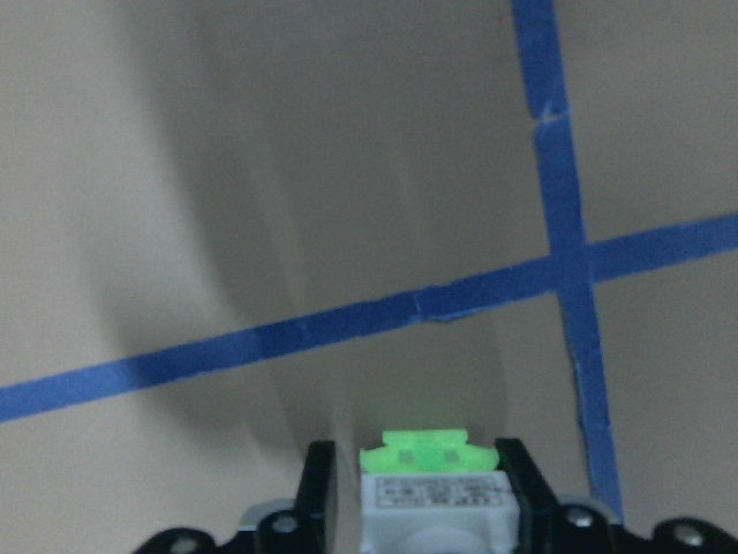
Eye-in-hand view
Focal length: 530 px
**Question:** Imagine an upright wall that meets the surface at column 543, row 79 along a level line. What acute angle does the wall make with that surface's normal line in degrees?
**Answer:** about 0 degrees

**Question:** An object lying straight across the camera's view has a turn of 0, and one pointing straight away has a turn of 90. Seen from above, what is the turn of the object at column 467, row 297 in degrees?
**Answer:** about 15 degrees

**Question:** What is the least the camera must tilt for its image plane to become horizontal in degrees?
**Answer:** about 14 degrees

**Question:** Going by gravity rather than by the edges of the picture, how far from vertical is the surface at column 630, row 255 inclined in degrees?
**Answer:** about 90 degrees

